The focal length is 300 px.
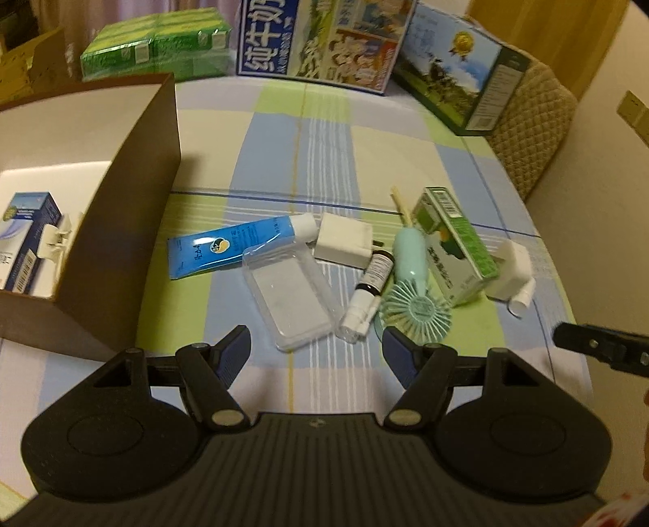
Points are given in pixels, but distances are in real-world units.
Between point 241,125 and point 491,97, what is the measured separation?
1.421 ft

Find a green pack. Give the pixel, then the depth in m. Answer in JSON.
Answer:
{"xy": [158, 45], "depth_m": 0.348}

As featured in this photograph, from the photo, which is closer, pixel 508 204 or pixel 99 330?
pixel 99 330

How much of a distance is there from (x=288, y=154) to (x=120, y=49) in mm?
349

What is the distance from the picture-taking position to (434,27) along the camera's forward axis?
1.355ft

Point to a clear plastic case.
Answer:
(290,294)

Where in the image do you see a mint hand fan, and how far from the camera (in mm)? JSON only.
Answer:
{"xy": [416, 292], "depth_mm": 246}

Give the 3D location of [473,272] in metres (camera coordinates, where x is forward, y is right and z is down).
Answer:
(0.246, 0.140, 0.013)

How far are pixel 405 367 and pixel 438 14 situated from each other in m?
0.596

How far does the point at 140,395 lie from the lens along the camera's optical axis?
6.1 cm

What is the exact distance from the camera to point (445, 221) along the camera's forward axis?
275mm

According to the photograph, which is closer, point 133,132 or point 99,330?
point 99,330

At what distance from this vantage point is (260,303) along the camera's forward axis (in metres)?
0.250

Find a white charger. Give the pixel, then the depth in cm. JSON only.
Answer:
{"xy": [344, 240], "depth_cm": 27.3}

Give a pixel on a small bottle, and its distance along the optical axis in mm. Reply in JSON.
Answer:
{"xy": [367, 294], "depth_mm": 250}

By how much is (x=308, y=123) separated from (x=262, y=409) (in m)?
0.372

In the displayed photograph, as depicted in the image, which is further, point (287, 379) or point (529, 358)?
point (529, 358)

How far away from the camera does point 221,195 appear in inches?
12.12

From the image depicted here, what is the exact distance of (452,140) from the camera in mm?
474

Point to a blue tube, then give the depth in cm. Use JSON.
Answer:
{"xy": [239, 247], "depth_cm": 26.5}

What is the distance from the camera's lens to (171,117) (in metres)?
0.254

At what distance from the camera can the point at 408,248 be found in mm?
281

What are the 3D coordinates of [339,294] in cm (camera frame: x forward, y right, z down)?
(27.0, 2.0, 3.4)
